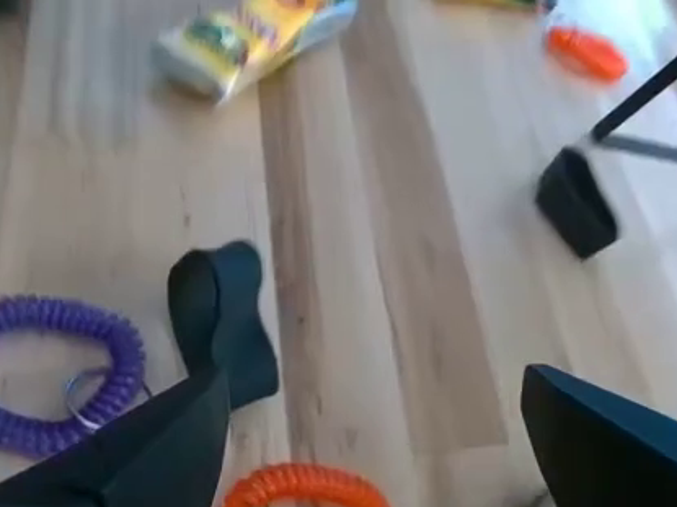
**Sweeping the yellow packet at 230,46 closer to the purple coil at 35,437: fingers go on which side of the yellow packet at 230,46, left or right, in the camera view?**
right

**In a swap of the purple coil at 35,437 and the yellow packet at 230,46, is the purple coil at 35,437's trip across the image toward the left or right?**
right

